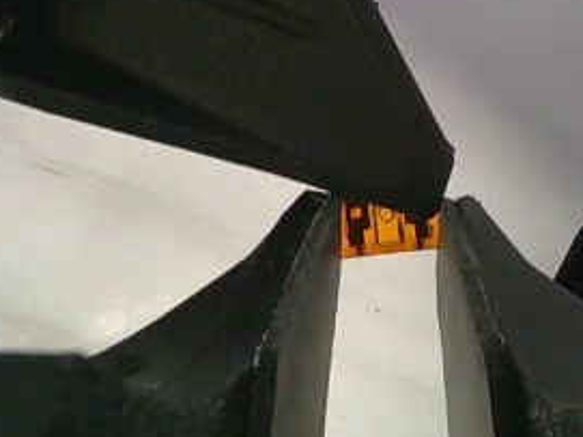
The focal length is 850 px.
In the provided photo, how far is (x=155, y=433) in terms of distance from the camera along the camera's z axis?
0.046 meters

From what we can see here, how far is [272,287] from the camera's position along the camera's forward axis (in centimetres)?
10.0

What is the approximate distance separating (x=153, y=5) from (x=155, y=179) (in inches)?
6.41

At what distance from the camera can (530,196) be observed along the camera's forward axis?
0.821 ft

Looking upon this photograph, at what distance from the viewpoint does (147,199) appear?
0.286 m

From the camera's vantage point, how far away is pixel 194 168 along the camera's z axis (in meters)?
0.284

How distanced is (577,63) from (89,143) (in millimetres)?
165

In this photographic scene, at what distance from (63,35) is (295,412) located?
0.247ft

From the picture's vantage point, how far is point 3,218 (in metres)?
0.299

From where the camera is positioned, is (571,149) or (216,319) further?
(571,149)

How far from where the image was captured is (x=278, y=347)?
83mm

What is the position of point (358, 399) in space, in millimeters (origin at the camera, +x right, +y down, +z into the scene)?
(20, 52, 251)

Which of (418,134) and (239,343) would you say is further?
(418,134)

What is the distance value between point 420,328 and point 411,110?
0.126m

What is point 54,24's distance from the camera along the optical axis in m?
0.126

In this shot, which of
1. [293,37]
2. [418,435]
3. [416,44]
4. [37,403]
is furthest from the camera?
[416,44]

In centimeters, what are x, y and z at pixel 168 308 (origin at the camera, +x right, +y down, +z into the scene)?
(-3.7, 2.7, 27.5)

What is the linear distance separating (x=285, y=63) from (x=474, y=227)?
0.039m

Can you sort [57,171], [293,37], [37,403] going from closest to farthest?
[37,403] → [293,37] → [57,171]

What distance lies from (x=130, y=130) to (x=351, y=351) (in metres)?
0.143

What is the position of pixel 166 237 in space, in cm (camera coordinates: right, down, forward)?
(-3.9, 0.6, 28.1)

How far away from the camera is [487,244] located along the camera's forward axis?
0.374 feet
